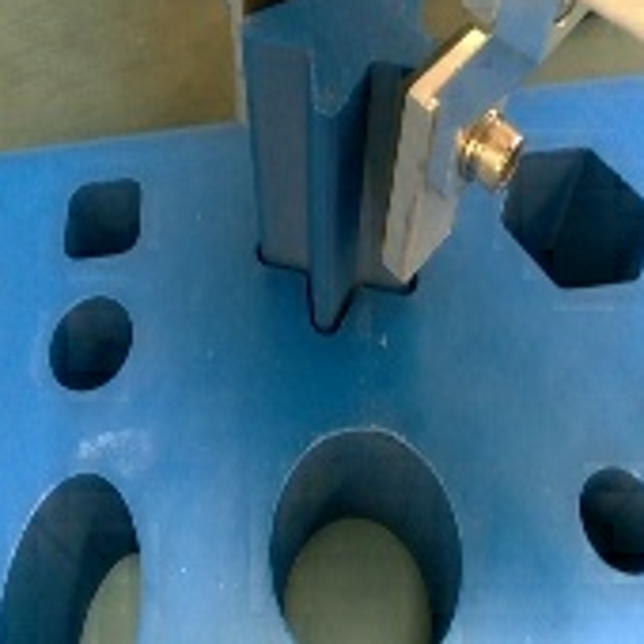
### what depth is the spot at pixel [608, 47] at
0.278m

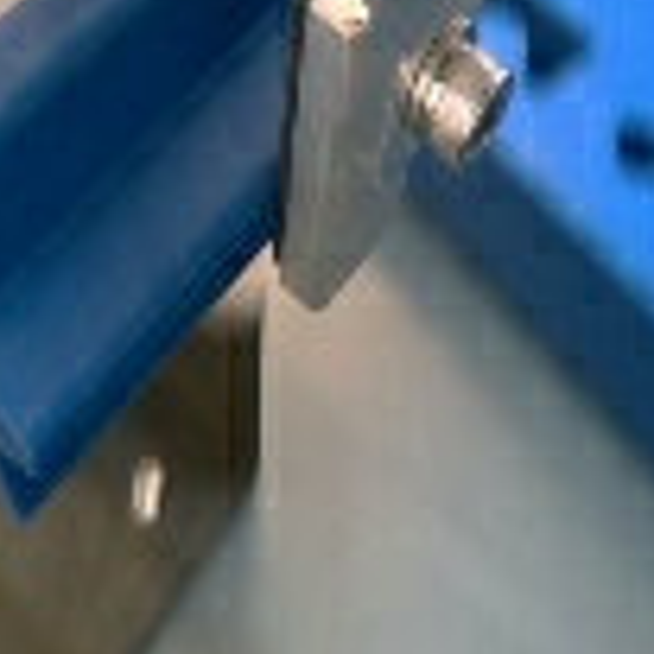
### what depth is the spot at pixel [28, 542] at
0.313m

